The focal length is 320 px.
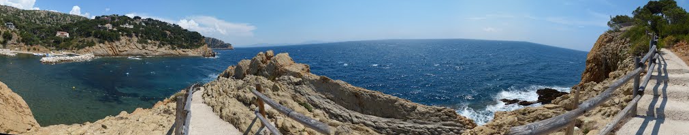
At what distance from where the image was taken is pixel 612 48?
18.3 metres

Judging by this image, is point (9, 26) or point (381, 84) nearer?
point (381, 84)

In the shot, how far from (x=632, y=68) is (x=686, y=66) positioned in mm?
1772

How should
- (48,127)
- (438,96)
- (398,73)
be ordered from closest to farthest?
(48,127)
(438,96)
(398,73)

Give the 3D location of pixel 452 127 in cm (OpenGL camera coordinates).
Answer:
(492, -274, -1467)

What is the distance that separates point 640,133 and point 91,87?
4266 cm

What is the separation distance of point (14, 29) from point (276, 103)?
10370 centimetres

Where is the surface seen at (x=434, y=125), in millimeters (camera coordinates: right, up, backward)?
(4089, -2656, -14711)

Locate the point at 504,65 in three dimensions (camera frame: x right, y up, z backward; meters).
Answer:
(30.72, 0.46, -62.00)

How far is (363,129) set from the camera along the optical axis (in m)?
14.1

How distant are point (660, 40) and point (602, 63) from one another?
306cm

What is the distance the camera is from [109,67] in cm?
5776

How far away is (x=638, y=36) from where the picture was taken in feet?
55.5

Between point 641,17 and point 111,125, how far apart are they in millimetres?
33749

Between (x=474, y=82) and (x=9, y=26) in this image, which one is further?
(x=9, y=26)

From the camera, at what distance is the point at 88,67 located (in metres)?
54.1

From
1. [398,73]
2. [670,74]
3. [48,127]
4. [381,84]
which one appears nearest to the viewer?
[670,74]

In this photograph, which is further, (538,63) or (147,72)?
(538,63)

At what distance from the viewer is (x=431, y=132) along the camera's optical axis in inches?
576

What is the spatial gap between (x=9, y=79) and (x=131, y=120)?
38152 millimetres

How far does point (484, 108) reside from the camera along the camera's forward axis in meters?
26.1

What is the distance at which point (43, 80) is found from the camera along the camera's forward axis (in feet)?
119

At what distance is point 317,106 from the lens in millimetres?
15328
